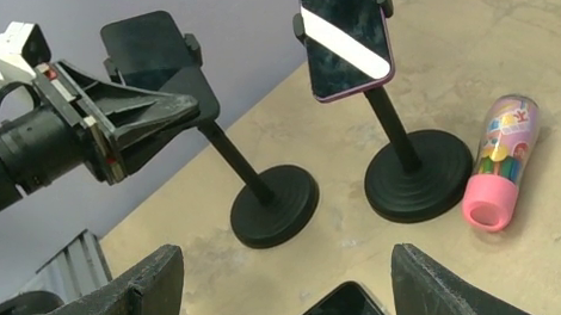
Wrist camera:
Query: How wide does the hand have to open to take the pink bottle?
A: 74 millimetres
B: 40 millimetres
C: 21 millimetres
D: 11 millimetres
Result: B
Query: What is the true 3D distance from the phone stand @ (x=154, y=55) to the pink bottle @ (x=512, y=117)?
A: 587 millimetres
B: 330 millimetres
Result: B
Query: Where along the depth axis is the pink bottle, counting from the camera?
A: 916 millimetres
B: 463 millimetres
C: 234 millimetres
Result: B
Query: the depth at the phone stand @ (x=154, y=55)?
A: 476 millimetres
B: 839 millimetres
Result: A
